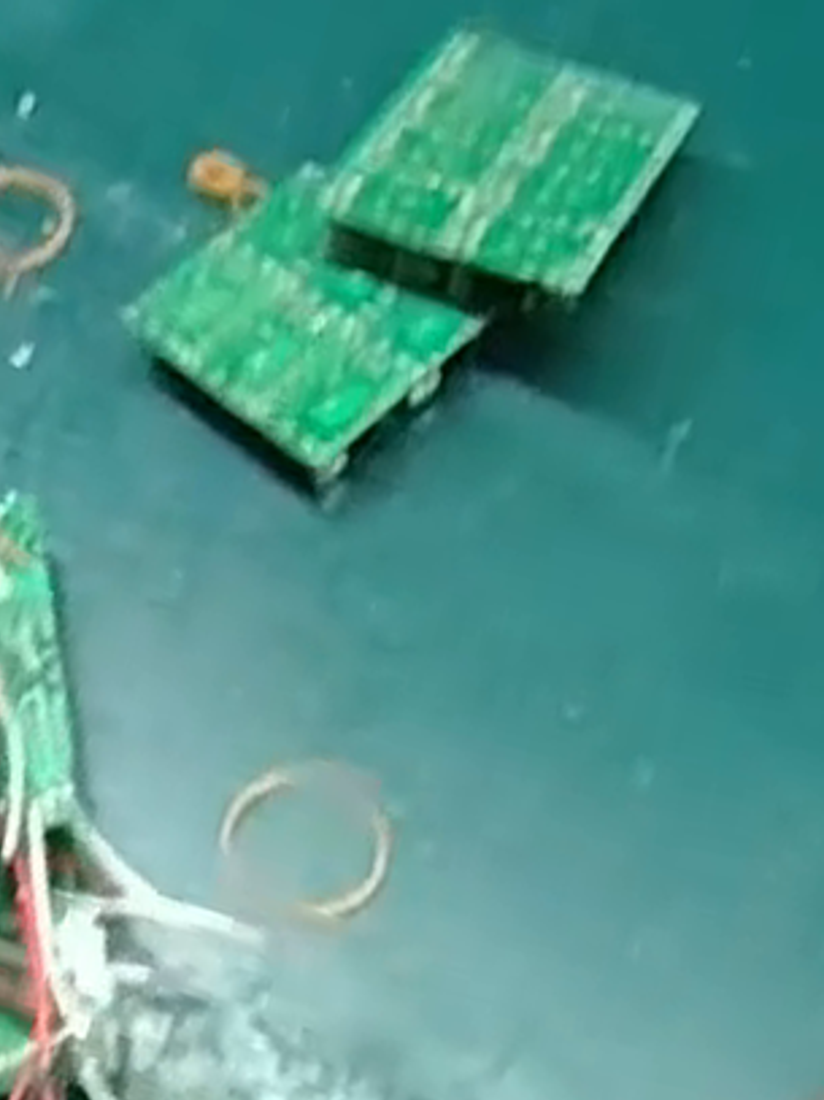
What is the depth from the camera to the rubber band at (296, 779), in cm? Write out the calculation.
Edges: (216, 840), (394, 840)
Real size parallel to the image plane ≈ 3.2 cm
Size in the image = 394 − 216 = 178 px
Focal length ≈ 2130 px
Depth = focal length × real size / size in the image = 2130 × 3.2 / 178 = 38.3 cm
